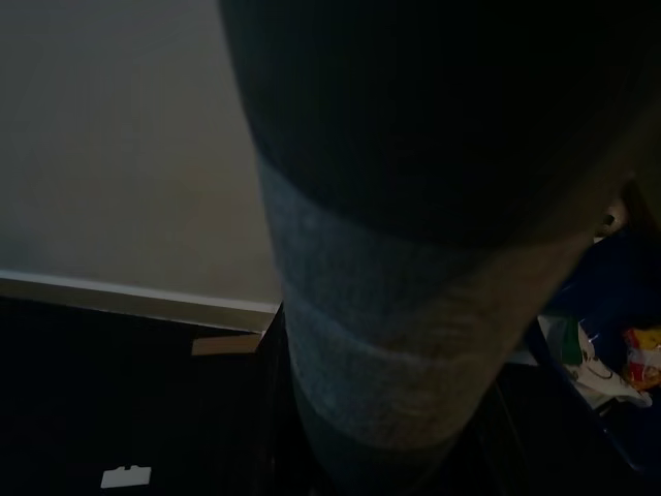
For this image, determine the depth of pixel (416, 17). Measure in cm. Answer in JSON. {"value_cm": 3.3}
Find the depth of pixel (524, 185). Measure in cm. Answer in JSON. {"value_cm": 3.9}
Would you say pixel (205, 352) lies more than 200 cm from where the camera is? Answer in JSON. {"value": false}
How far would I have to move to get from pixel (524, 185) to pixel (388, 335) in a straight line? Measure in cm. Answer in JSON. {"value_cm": 2.3}
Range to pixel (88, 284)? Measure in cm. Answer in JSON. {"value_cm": 75.5}
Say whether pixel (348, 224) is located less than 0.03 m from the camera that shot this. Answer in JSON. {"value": false}
